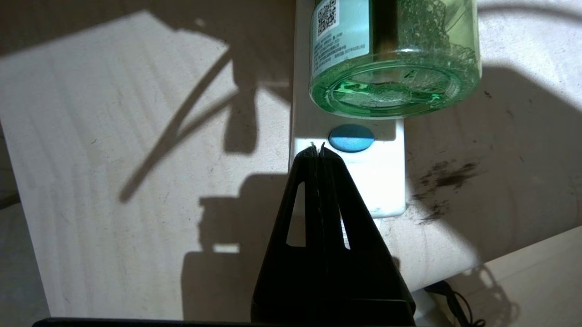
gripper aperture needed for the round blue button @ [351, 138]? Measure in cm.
Somewhere near 1.4 centimetres.
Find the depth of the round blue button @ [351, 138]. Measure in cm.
Looks like 14.4 centimetres.
